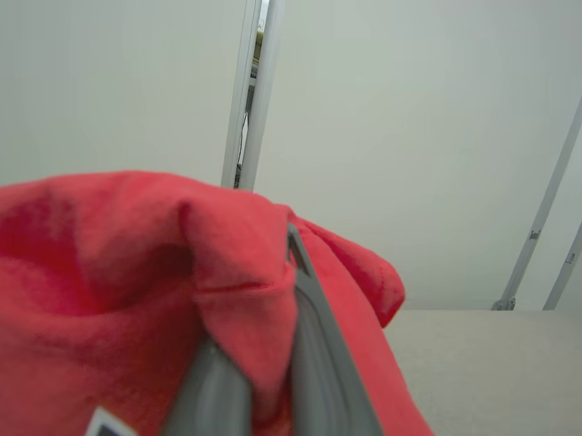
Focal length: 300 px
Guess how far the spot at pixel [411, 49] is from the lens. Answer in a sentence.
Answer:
The distance between the lens and the spot at pixel [411, 49] is 709 millimetres.
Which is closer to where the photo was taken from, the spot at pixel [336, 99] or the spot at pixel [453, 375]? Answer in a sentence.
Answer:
Of the spot at pixel [336, 99] and the spot at pixel [453, 375], the camera is closer to the spot at pixel [453, 375].
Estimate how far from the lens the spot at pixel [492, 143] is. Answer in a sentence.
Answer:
The photo places the spot at pixel [492, 143] at a depth of 893 millimetres.
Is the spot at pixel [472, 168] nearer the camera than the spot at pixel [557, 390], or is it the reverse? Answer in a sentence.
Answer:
In this photo, of the spot at pixel [472, 168] and the spot at pixel [557, 390], the one closer to the camera is the spot at pixel [557, 390].
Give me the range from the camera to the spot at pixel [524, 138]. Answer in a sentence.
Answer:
From the viewpoint of this photo, the spot at pixel [524, 138] is 932 millimetres away.
